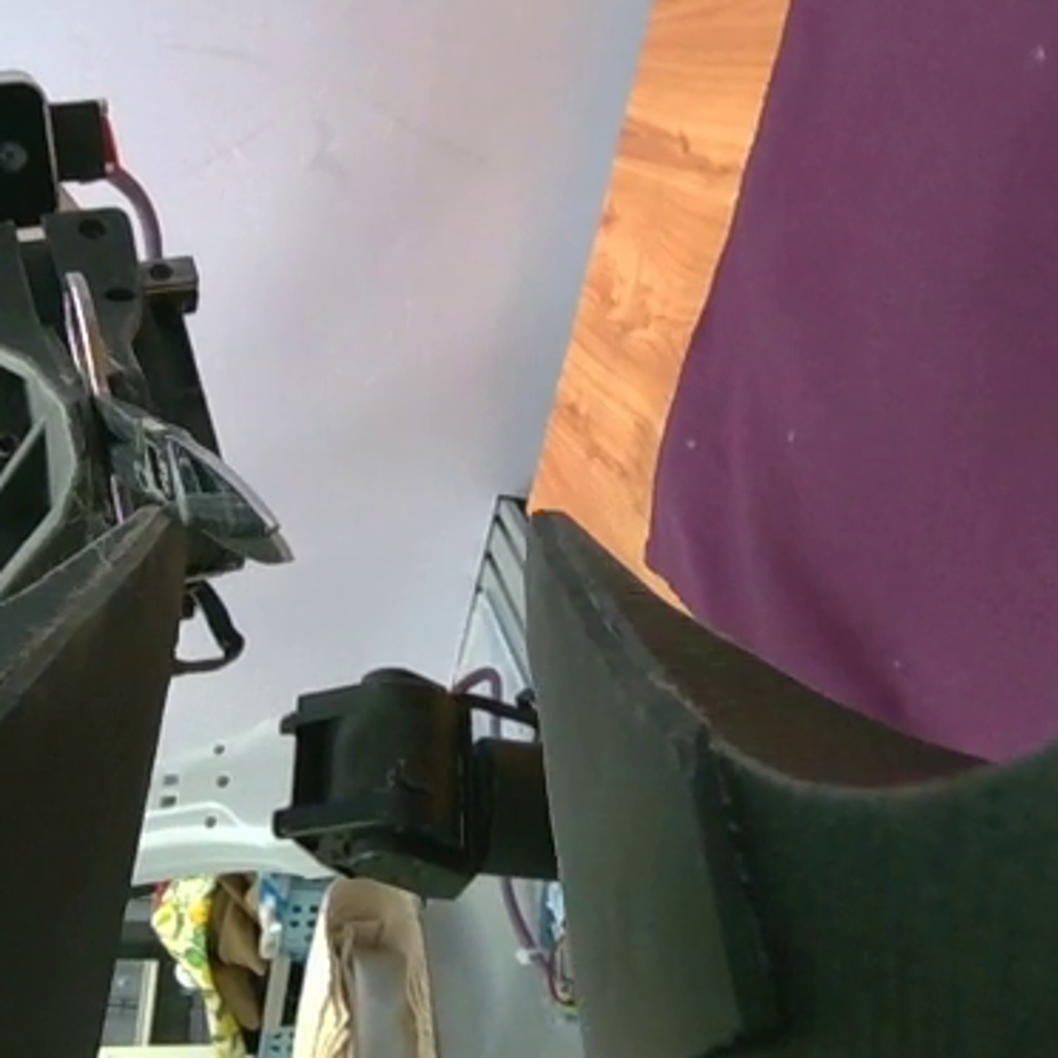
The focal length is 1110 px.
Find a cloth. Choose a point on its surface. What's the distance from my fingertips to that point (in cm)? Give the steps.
Where the fingertips would meet: at (350, 539), depth ≈ 14.9 cm
Cloth: at (365, 999), depth ≈ 76.2 cm
Forward = object depth − fingertip depth = 76.2 − 14.9 = 61.3 cm
Right of the fingertips ≈ -1.6 cm
Down from the fingertips ≈ 40.1 cm
Total distance = √(forward² + right² + down²) = √(61.3² + (-1.6)² + 40.1²) = 73.3 cm
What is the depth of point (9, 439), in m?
0.261
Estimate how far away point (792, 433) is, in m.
0.417
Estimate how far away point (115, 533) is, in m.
0.134
